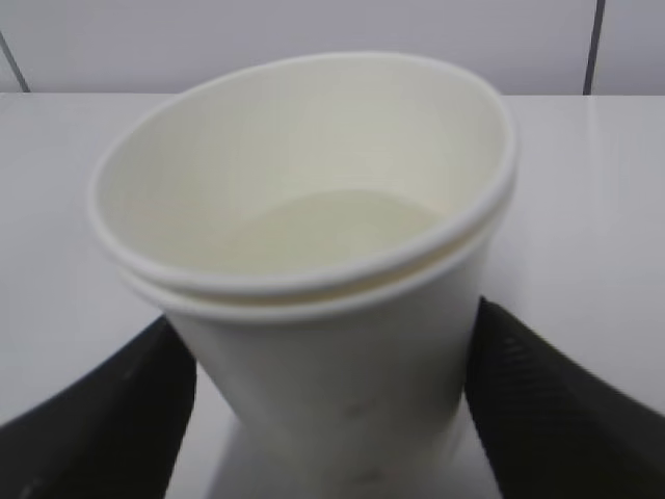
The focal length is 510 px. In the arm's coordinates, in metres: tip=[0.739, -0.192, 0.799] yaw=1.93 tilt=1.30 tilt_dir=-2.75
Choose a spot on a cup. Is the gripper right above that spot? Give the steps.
Cup: pixel (358, 145)
Where the gripper would land: (344, 413)
Gap right in the image ≈ 0.012 m
Gap up in the image ≈ 0.034 m
Image right, in the arm's axes = (cos(yaw), sin(yaw)) = (cos(1.93), sin(1.93)) = (-0.352, 0.936)
Image up, in the arm's axes = (-sin(yaw), cos(yaw)) = (-0.936, -0.352)
Move = gap right × image right + gap up × image up = 0.012 × (-0.352, 0.936) + 0.034 × (-0.936, -0.352) = (-0.036, -0.001) m
New position = tip + move = (0.739, -0.192) + (-0.036, -0.001) = (0.703, -0.193) m
Distance to move = √((-0.036)² + (-0.001)²) = 0.036 m
Lined up (within 0.02 m)? 0.036 ≥ 0.02, so no
